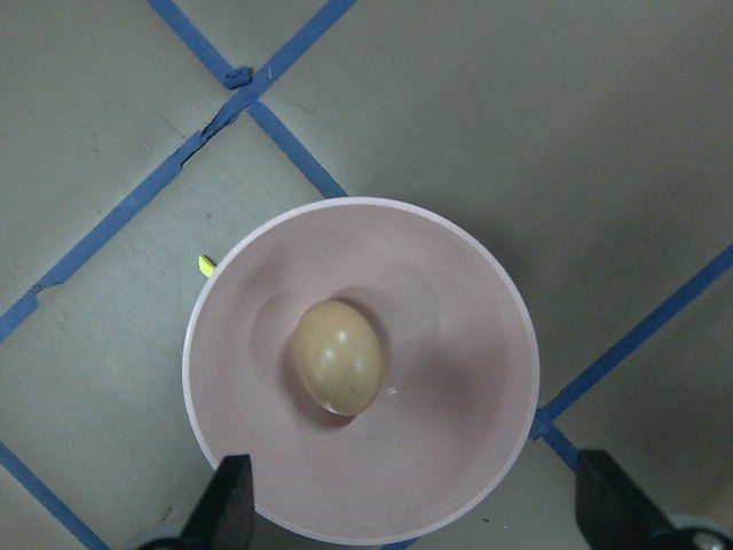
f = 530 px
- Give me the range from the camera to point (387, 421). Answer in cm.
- 27.9 centimeters
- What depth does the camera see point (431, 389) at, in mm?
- 275 millimeters
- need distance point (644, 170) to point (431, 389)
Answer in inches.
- 6.4 inches
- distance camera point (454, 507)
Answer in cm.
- 23.2 centimeters
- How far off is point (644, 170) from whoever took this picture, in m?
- 0.283 meters
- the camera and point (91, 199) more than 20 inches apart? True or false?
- False
